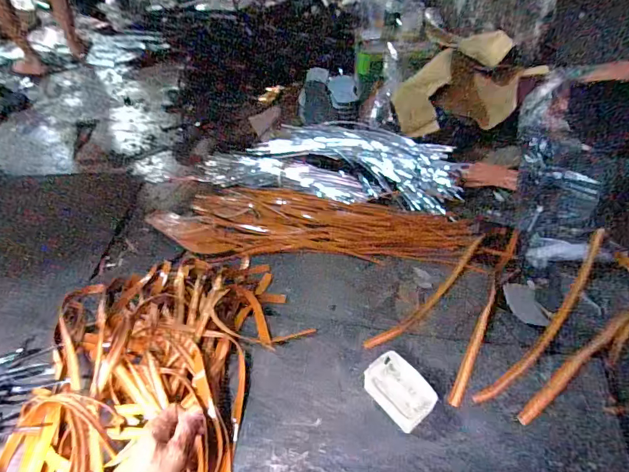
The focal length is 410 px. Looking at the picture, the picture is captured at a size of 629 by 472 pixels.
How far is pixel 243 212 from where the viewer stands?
39.79 inches

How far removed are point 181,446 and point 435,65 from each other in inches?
38.25

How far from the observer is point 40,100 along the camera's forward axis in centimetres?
161.3

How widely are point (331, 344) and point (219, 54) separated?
1.26 metres

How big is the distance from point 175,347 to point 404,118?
74.7 centimetres

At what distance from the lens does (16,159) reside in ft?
4.30

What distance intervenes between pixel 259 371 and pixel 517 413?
1.323 feet

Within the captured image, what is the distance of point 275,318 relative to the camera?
767 mm

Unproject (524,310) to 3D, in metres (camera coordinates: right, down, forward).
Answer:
(0.408, 0.143, 0.789)

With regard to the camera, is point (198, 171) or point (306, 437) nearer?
point (306, 437)

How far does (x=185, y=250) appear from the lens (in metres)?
0.94

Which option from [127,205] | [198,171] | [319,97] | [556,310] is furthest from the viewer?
[319,97]

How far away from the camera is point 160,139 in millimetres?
1362

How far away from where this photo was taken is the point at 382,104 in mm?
1062

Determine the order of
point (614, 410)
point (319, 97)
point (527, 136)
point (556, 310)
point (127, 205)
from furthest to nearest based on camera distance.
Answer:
point (319, 97) → point (127, 205) → point (527, 136) → point (556, 310) → point (614, 410)

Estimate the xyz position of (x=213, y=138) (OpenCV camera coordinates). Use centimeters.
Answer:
(-33.2, -31.9, 134.0)

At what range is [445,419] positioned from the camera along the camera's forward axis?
0.61 metres

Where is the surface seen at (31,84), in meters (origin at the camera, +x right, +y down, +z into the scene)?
(-1.180, -0.633, 1.699)

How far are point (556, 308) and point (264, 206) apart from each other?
0.67 m

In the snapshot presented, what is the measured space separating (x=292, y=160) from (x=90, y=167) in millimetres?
643

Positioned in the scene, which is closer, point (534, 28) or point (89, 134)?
point (534, 28)

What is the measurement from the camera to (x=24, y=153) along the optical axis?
4.383ft

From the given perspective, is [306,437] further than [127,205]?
No
